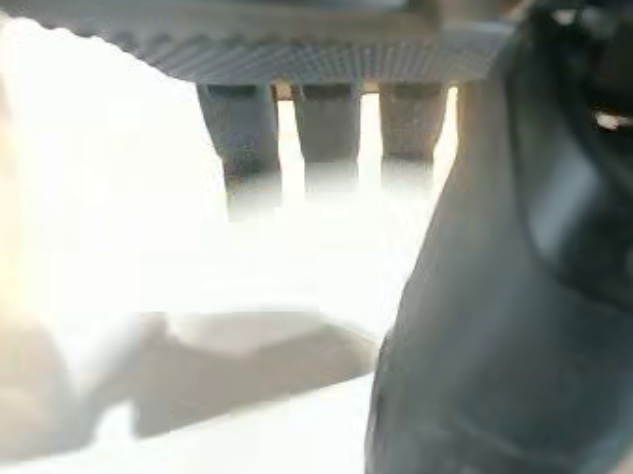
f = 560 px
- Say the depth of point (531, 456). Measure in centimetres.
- 7.2 cm
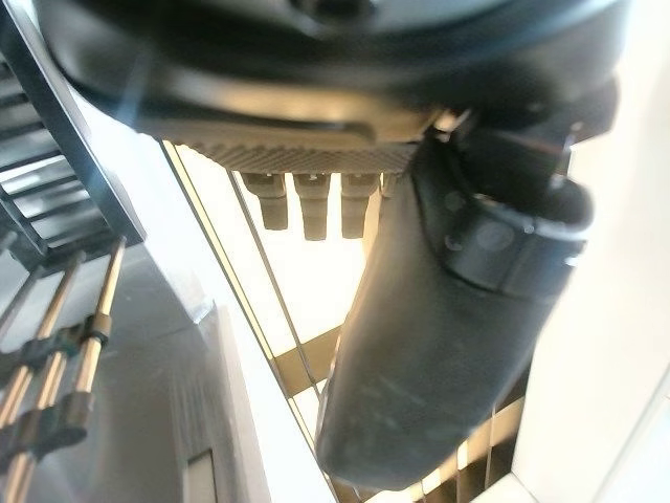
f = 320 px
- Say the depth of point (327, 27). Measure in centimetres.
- 4.4 cm
